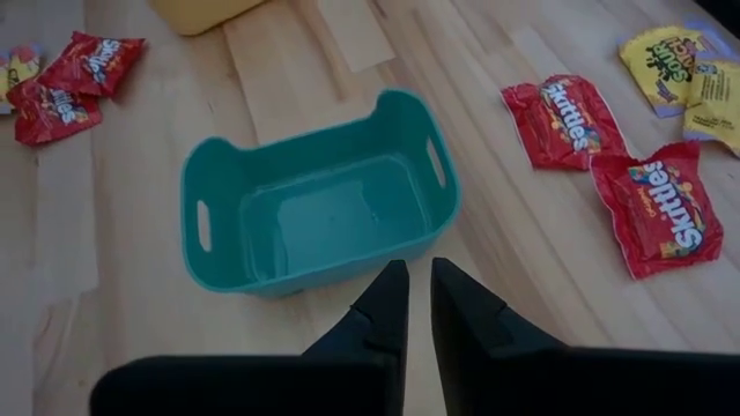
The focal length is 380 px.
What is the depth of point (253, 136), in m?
0.31
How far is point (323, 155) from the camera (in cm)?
26.9
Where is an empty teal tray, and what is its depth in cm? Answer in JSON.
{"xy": [318, 202], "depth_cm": 27.1}
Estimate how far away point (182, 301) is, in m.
0.26
